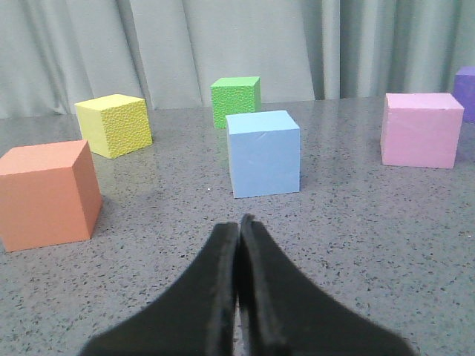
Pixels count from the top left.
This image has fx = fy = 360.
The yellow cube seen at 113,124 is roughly 8 cm across.
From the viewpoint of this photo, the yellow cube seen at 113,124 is 43 cm away.
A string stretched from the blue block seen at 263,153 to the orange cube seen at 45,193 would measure 17 cm.
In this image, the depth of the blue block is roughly 31 cm.
